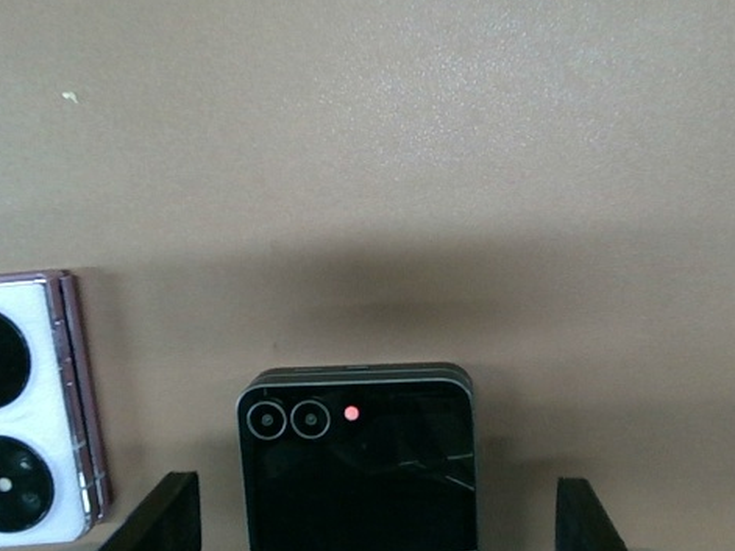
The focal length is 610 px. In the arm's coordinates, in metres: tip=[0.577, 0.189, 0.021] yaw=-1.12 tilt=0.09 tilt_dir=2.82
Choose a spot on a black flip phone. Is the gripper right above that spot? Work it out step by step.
Black flip phone: pixel (361, 497)
Where the gripper would land: (386, 464)
Error right in the picture ≈ -0.008 m
Error up in the picture ≈ -0.010 m
Picture right, in the arm's axes = (cos(yaw), sin(yaw)) = (cos(-1.12), sin(-1.12)) = (0.436, -0.900)
Picture up, in the arm's axes = (-sin(yaw), cos(yaw)) = (0.900, 0.436)
Move = error right * picture right + error up * picture up = -0.008 * (0.436, -0.900) + (-0.010) * (0.900, 0.436) = (-0.012, 0.003) m
Goal = tip + move = (0.577, 0.189) + (-0.012, 0.003) = (0.565, 0.192) m
Length of the move = sqrt((-0.012)^2 + 0.003^2) = 0.012 m
Lined up (within 0.02 m)? 0.012 < 0.02, so yes
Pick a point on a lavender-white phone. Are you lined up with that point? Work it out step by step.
Lavender-white phone: pixel (0, 411)
Where the gripper would land: (386, 464)
Error right in the picture ≈ -0.118 m
Error up in the picture ≈ 0.015 m
Picture right, in the arm's axes = (cos(yaw), sin(yaw)) = (cos(-1.12), sin(-1.12)) = (0.436, -0.900)
Picture up, in the arm's axes = (-sin(yaw), cos(yaw)) = (0.900, 0.436)
Move = error right * picture right + error up * picture up = -0.118 * (0.436, -0.900) + 0.015 * (0.900, 0.436) = (-0.038, 0.113) m
Goal = tip + move = (0.577, 0.189) + (-0.038, 0.113) = (0.539, 0.302) m
Length of the move = sqrt((-0.038)^2 + 0.113^2) = 0.119 m
Lined up (within 0.02 m)? 0.119 >= 0.02, so no
